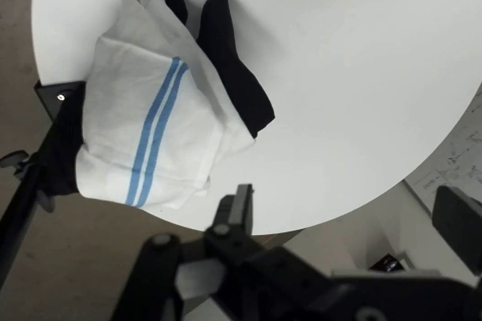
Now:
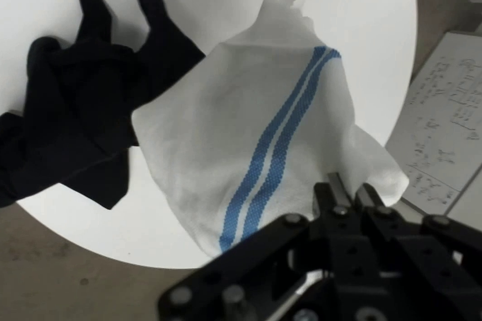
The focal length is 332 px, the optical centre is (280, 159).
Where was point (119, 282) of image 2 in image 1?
hidden
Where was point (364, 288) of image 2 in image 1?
on the gripper
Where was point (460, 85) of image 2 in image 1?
out of view
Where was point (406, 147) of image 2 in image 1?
[440, 152]
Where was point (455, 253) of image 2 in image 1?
on the gripper
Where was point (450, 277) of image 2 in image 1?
on the gripper
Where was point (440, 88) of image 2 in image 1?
out of view
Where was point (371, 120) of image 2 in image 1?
[412, 142]
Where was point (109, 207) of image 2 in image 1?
hidden
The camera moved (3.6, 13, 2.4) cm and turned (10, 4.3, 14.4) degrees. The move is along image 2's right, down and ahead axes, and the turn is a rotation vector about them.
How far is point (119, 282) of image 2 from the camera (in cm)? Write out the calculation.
Same point in image 1: hidden, so can't triangulate
Depth by eye ≈ 144.5 cm
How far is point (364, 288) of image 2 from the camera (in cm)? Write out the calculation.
Same point in image 1: it moves with the camera, so can't triangulate
Depth by eye ≈ 8.2 cm
